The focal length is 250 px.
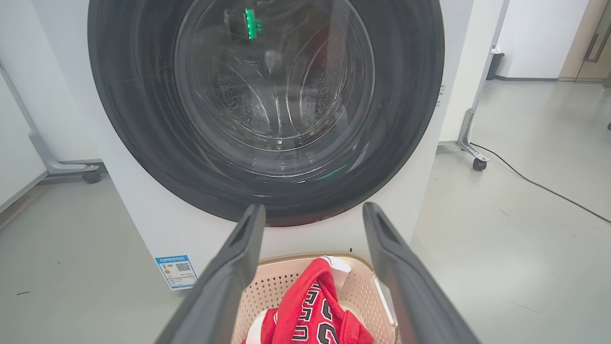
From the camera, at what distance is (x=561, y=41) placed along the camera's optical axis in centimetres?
239.3

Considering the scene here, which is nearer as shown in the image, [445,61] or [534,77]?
[445,61]

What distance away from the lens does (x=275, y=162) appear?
434 millimetres

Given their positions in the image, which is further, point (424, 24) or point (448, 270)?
point (448, 270)

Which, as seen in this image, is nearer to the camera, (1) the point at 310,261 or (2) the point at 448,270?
(1) the point at 310,261

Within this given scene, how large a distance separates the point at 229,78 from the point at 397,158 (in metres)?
0.293

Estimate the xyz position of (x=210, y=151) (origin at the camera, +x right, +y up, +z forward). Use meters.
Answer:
(-0.152, 0.032, 0.407)

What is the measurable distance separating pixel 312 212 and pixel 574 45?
3.675 meters

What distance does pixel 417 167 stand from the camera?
44.6 cm

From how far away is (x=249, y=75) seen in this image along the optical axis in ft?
1.288

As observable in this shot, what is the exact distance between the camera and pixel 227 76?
0.390m

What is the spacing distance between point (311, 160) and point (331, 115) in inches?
3.28

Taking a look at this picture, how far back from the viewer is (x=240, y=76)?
39.2 centimetres

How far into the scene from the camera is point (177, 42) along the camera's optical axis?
13.29 inches

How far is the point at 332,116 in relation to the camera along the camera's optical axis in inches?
16.74

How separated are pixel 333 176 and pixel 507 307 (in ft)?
1.951

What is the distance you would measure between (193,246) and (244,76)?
35.3 centimetres

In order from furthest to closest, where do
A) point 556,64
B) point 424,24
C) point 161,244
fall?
point 556,64 → point 161,244 → point 424,24

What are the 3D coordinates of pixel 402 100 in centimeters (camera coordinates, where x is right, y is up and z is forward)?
(14.8, 10.9, 38.1)

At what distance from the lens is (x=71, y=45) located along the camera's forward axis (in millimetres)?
321

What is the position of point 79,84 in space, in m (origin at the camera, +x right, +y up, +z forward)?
(-0.314, 0.122, 0.345)

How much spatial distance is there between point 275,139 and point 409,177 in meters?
0.253

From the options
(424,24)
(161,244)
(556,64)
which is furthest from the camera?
(556,64)
